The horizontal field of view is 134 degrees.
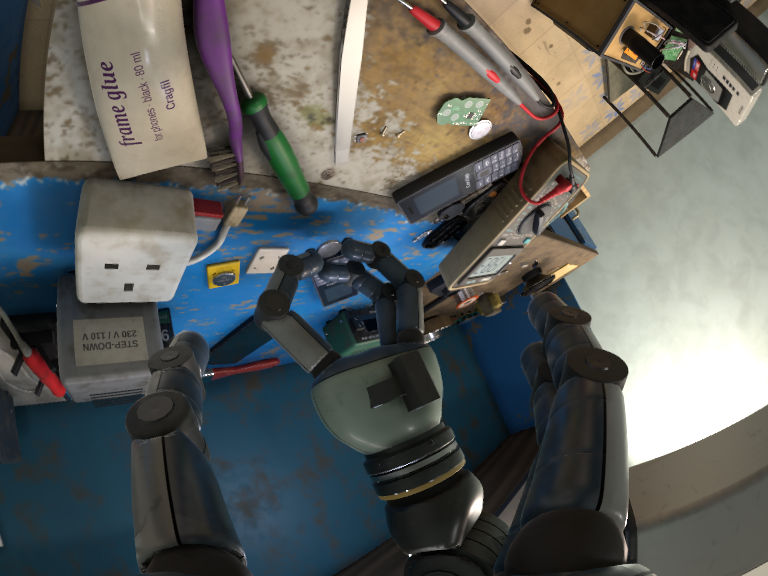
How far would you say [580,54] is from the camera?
3.417ft

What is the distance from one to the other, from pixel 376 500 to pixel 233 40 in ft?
2.349

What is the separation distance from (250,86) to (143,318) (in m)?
0.158

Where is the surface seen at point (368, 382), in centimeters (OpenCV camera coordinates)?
(-0.9, 5.2, 17.7)

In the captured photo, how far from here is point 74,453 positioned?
28.7 centimetres

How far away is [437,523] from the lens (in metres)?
0.142

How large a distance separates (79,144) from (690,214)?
2455 mm

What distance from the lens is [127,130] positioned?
91 mm

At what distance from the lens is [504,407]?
967mm

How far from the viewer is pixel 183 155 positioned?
12.6 centimetres

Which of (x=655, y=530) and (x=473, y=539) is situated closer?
(x=655, y=530)

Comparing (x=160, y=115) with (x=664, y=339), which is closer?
(x=160, y=115)

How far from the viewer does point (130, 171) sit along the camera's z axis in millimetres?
116

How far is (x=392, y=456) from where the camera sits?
16.3cm

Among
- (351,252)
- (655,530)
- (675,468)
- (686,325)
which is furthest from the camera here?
(686,325)

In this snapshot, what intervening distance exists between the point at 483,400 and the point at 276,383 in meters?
0.655

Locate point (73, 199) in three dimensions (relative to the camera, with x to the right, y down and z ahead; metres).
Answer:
(-0.164, -0.047, 0.114)

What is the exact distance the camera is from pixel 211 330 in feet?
1.106

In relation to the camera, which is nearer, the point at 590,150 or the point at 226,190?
the point at 226,190

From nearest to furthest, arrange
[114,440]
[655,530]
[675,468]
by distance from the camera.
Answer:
[655,530], [675,468], [114,440]

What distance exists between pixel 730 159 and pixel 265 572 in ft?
9.136

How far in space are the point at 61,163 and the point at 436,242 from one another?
34.6 centimetres

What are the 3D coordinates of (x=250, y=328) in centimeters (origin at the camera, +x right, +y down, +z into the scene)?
(-15.4, 4.7, 35.7)
